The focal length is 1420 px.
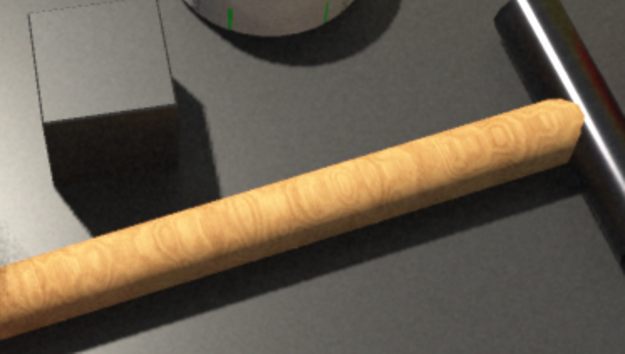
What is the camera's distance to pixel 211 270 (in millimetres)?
514

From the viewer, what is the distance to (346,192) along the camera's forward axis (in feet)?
1.71

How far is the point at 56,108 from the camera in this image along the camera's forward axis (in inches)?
19.69

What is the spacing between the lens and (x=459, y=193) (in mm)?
536

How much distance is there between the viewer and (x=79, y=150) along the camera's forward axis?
0.52 m
